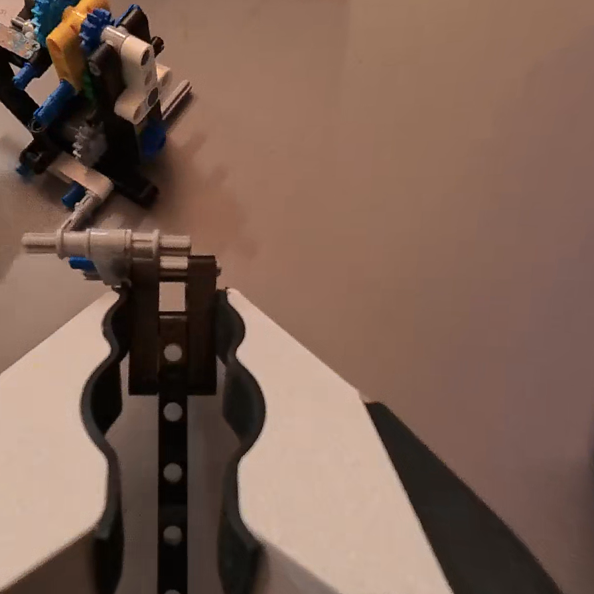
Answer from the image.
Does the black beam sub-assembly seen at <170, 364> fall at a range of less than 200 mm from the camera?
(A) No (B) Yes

B

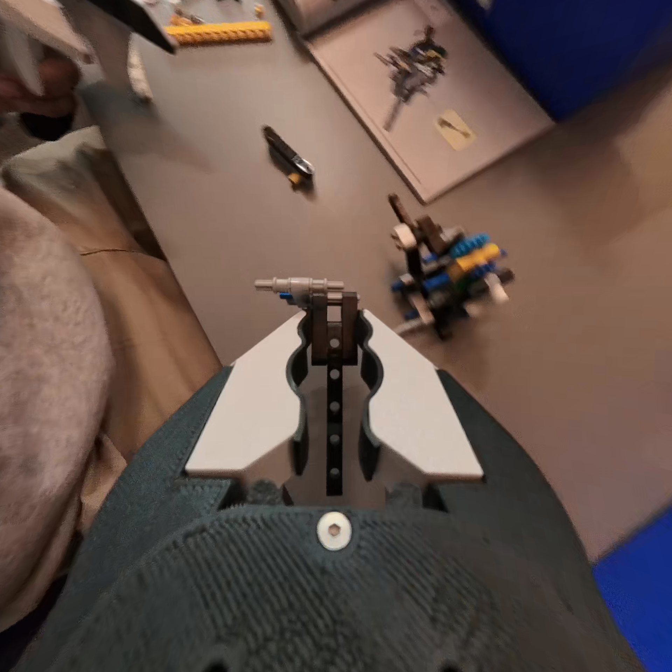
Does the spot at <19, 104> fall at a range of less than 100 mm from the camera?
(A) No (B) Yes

A

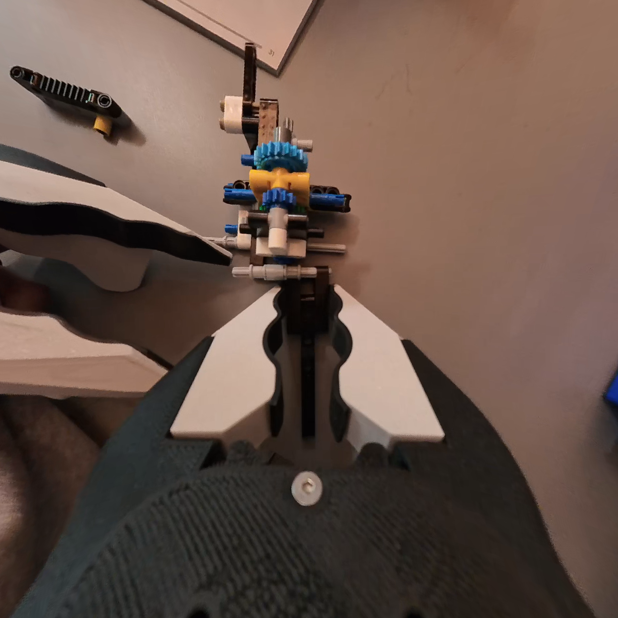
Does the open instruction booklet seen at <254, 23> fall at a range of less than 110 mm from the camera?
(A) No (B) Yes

A

